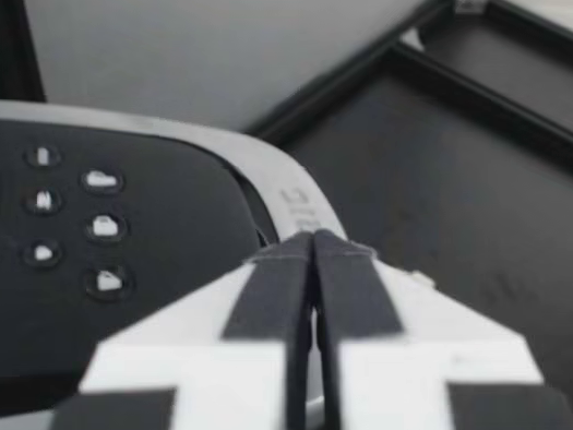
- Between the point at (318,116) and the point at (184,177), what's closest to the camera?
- The point at (184,177)
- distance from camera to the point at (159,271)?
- Approximately 15.9cm
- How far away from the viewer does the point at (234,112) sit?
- Approximately 58.6cm
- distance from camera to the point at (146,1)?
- Approximately 43.7cm
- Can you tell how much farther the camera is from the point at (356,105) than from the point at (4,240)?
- Approximately 52.0cm
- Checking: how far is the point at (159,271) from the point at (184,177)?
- Approximately 3.2cm
